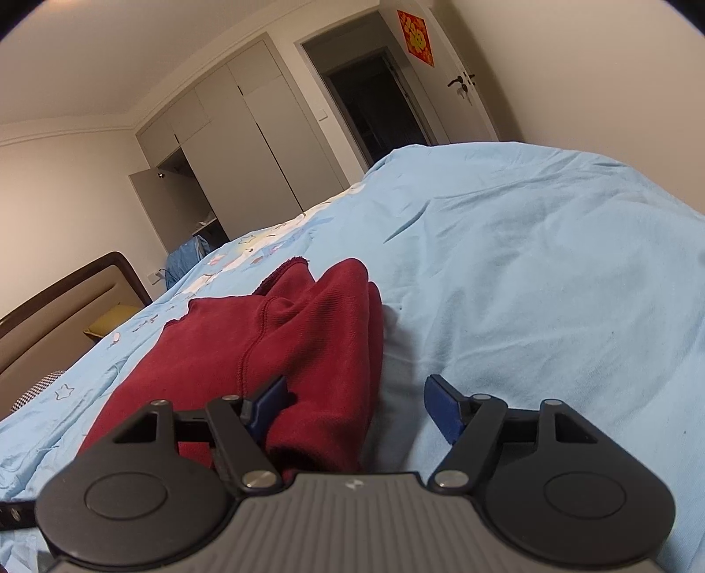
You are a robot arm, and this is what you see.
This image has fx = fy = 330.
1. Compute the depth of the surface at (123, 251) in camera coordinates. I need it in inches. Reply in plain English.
It's about 96.4 inches away.
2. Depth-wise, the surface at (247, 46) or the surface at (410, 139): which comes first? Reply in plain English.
The surface at (247, 46) is closest.
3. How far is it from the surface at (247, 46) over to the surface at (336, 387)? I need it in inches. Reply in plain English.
My estimate is 142.6 inches.
